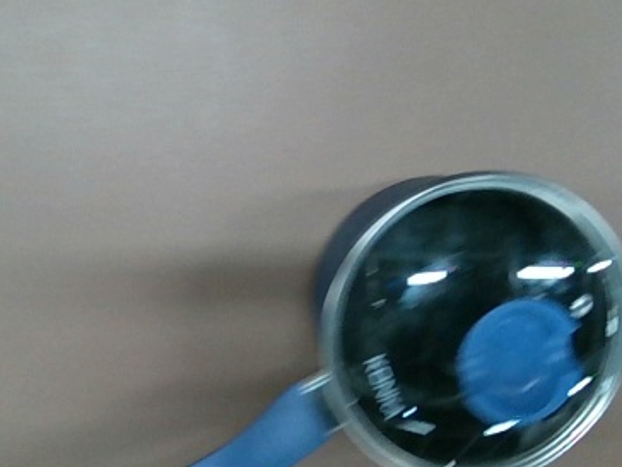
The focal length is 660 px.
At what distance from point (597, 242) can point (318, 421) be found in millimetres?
172

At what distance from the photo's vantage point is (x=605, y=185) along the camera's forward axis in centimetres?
44.3

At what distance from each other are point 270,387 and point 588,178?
246 mm

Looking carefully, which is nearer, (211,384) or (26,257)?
(26,257)

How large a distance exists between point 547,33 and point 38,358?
1.223ft

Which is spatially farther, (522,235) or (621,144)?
(621,144)

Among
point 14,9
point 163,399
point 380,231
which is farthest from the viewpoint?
point 163,399

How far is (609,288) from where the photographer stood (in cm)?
34.8

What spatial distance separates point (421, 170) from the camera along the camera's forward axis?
1.389ft

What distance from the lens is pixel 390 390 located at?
1.106 ft

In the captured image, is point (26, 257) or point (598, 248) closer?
point (598, 248)

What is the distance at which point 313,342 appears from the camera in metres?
0.43

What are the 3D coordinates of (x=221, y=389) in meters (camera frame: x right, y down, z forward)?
(-0.059, 0.101, 0.421)

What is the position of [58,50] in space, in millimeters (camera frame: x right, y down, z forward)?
(-144, -103, 381)

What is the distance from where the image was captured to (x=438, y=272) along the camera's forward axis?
0.33 m

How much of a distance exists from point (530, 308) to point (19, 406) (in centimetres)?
31.0

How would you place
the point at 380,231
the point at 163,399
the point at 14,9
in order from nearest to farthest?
1. the point at 380,231
2. the point at 14,9
3. the point at 163,399

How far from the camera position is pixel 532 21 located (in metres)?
0.42

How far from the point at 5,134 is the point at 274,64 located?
161 millimetres

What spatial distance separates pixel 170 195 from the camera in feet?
1.32

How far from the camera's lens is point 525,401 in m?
0.30

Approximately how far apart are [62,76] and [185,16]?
0.258 ft

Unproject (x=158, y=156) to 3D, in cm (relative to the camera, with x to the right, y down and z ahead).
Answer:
(-9.2, -4.5, 39.7)
